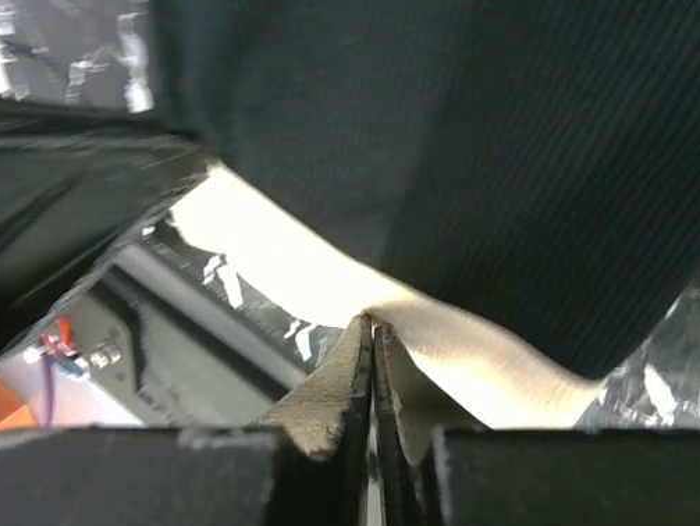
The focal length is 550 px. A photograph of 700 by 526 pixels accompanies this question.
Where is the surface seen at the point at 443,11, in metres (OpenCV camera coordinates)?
(0.018, -0.049, 0.106)

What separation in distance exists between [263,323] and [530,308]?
0.115m

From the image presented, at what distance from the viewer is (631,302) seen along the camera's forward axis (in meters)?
0.108

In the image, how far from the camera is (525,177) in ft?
0.362

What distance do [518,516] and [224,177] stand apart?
0.485 ft

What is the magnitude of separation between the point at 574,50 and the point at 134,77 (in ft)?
0.451

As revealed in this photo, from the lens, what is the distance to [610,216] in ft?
0.341

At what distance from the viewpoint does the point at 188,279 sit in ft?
0.822

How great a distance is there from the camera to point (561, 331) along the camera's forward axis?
11.7 centimetres

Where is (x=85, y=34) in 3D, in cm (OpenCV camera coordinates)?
(-8.6, -7.4, 18.0)

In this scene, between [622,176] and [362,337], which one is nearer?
[622,176]

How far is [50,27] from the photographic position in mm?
188

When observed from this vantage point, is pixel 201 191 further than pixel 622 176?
Yes

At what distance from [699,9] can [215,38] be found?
0.365 feet

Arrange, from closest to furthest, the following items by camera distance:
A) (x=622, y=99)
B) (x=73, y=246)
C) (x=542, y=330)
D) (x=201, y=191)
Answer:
(x=622, y=99) < (x=542, y=330) < (x=73, y=246) < (x=201, y=191)

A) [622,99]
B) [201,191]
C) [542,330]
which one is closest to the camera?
[622,99]

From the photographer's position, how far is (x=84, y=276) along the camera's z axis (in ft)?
0.492

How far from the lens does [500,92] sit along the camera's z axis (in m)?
0.107

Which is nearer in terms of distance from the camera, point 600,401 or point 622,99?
point 622,99

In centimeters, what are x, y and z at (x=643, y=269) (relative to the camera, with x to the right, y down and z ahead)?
(5.8, 0.1, 10.5)

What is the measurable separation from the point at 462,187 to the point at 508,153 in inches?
0.52

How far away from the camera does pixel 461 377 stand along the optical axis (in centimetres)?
13.9

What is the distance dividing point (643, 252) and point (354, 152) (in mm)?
69
